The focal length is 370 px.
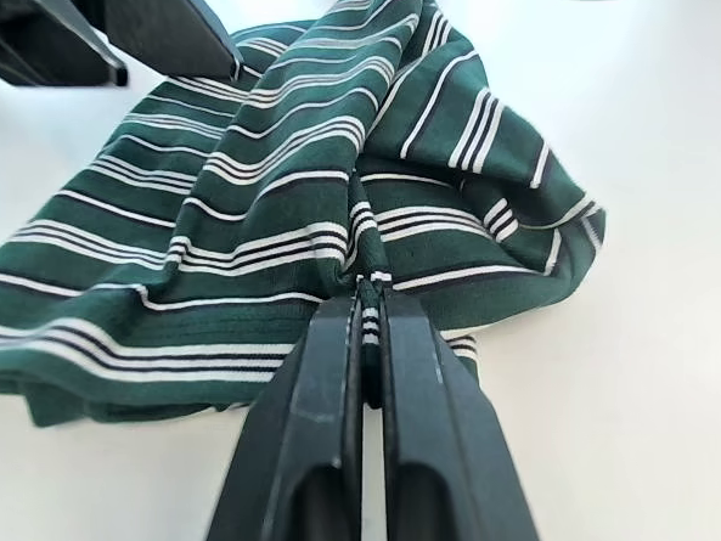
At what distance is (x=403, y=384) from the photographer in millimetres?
60

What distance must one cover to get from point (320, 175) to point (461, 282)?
5.5 centimetres

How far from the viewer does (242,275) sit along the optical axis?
0.12 meters

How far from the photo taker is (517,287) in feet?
0.35

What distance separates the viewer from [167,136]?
186 millimetres

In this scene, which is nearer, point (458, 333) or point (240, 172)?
point (458, 333)

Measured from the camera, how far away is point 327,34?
0.662ft

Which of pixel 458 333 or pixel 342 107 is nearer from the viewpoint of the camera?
pixel 458 333

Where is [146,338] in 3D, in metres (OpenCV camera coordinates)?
(-0.064, 0.021, 0.110)

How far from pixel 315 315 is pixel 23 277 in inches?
4.72

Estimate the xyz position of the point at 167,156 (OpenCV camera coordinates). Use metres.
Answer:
(-0.091, -0.053, 0.178)

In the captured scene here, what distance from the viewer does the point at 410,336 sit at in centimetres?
7.1

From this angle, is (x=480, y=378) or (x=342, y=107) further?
(x=342, y=107)

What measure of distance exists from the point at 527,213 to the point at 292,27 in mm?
210

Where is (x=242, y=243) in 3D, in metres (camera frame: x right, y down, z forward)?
(-0.040, -0.009, 0.127)

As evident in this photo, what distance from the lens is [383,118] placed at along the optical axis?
0.14 m

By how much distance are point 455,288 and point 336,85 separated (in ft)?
0.34

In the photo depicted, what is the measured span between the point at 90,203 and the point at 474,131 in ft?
0.52

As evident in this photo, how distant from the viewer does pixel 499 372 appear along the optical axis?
0.10 m

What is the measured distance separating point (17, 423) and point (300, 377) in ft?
0.35

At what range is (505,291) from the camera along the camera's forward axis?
10.7 centimetres
